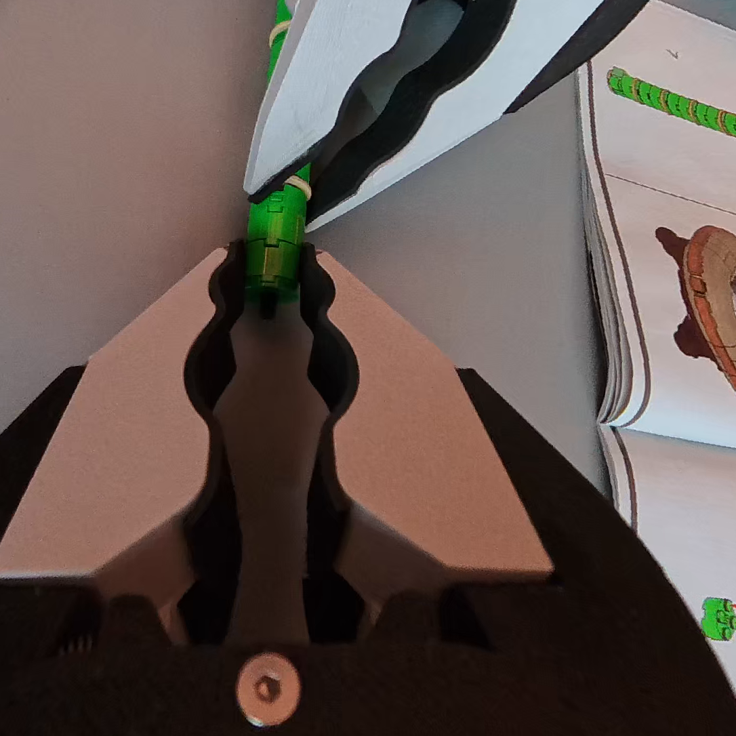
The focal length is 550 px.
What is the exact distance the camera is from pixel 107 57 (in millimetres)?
140

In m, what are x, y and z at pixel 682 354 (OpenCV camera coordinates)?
(0.097, -0.007, 0.196)

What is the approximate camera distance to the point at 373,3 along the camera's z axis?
0.380 ft

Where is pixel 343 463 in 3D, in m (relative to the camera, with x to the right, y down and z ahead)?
(-0.005, 0.013, 0.080)

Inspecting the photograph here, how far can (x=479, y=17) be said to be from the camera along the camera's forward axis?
0.14 m

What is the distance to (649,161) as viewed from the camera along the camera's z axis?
22.5cm

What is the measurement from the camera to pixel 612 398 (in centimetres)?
18.8

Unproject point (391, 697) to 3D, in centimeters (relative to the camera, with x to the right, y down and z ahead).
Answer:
(0.1, 2.9, 5.4)

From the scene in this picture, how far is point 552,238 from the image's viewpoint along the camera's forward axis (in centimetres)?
19.9

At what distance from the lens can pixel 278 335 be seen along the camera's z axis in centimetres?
14.9

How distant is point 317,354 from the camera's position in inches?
4.19

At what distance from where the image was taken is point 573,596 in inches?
2.74
